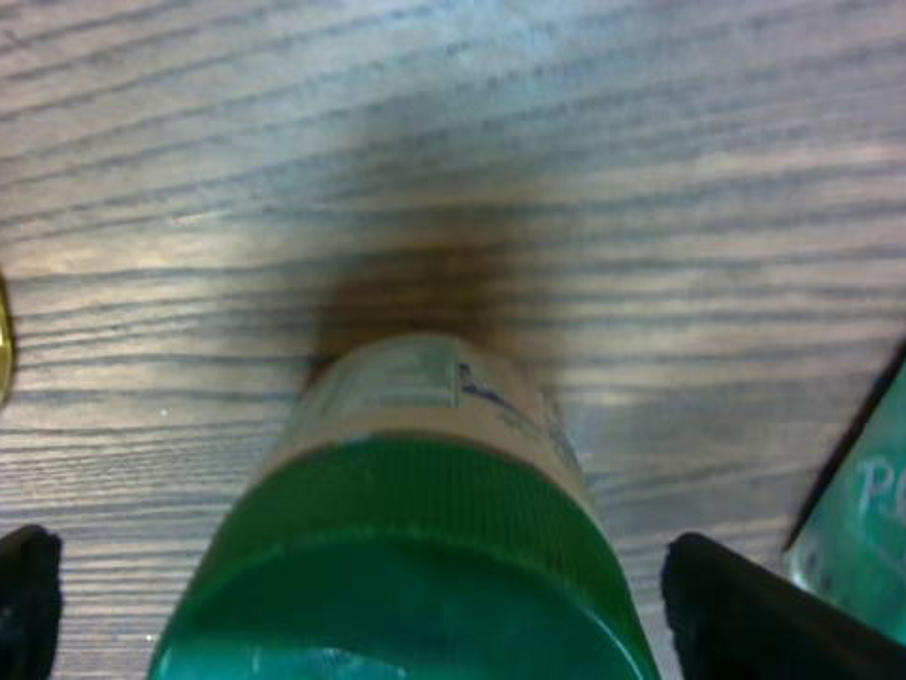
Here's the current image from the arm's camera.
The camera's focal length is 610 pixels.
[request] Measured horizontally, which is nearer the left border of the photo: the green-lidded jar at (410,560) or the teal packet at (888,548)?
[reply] the green-lidded jar
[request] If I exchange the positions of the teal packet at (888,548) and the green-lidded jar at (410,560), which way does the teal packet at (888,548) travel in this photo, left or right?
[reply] left
